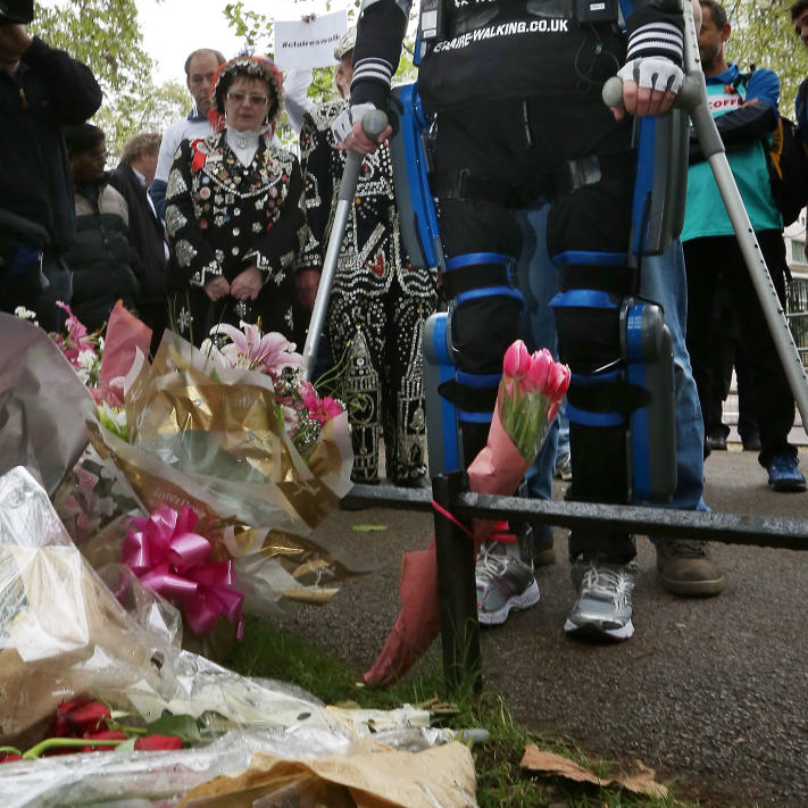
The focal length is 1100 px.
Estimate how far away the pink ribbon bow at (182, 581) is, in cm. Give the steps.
Edge pixels: (149, 515), (239, 638)
Actual size ≈ 28.8 cm
Apparent size = sqrt((239 - 149)^2 + (638 - 515)^2) = 152 px
Depth = focal length * actual size / apparent size = 1100 * 28.8 / 152 = 208.4 cm
